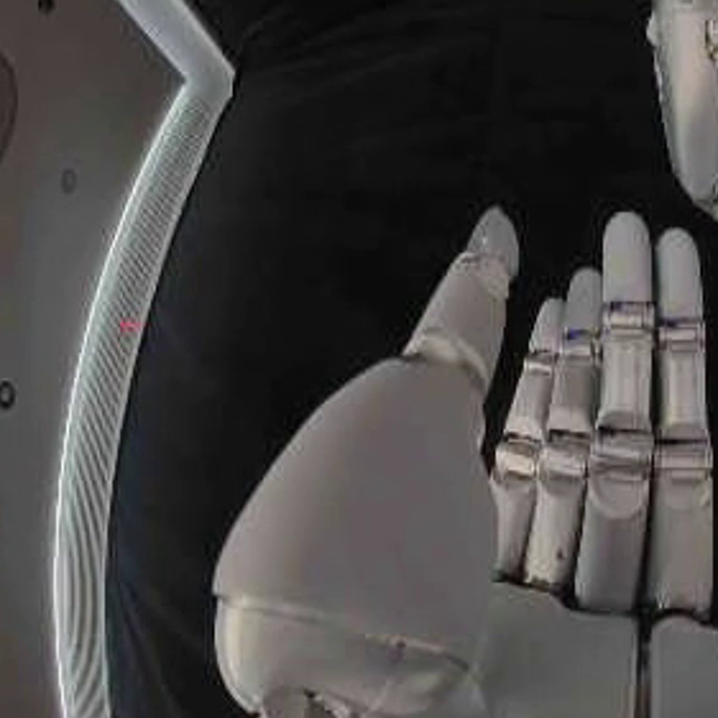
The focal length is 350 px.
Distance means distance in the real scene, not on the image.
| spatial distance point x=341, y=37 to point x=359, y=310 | 100 cm. |
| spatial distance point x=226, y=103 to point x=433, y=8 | 103 cm. |
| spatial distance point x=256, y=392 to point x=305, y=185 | 46 cm. |
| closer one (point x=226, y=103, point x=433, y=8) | Point x=433, y=8. |
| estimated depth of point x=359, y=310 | 71 cm. |
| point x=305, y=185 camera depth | 93 cm. |
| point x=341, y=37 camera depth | 113 cm. |
